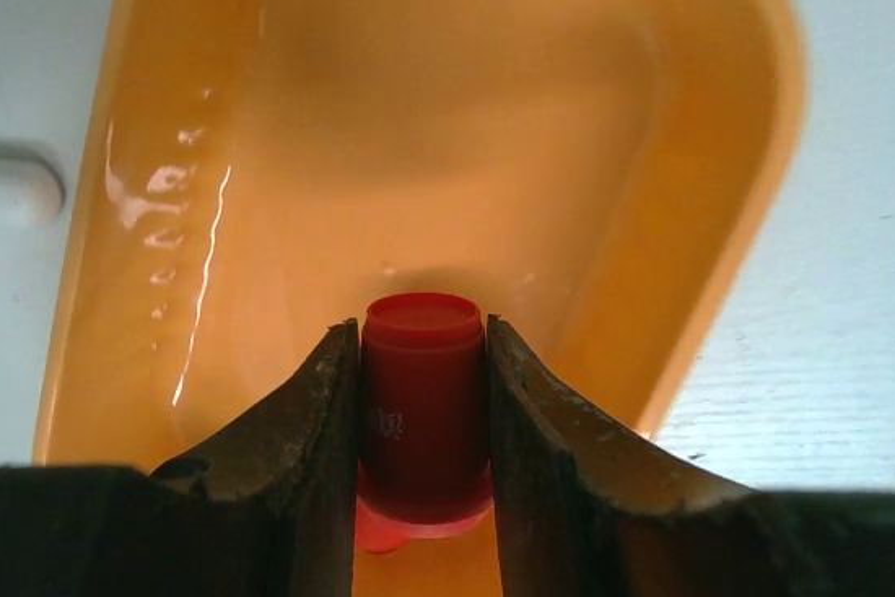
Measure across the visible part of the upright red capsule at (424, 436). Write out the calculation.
Actual span ≈ 5.1 cm
Opposite edges: (424, 293), (424, 537)
Span in the image = 537 - 293 = 244 px
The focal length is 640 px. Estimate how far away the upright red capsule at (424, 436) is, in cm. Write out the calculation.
Distance from the camera = focal length * actual span / span in the image = 640 * 5.1 / 244 = 13.4 cm
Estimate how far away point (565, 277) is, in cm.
21.5
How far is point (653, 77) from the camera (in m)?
0.190
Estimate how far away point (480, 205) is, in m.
0.215
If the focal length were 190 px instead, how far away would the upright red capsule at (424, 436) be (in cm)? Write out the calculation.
Distance from the camera = focal length * actual span / span in the image = 190 * 5.1 / 244 = 4.0 cm
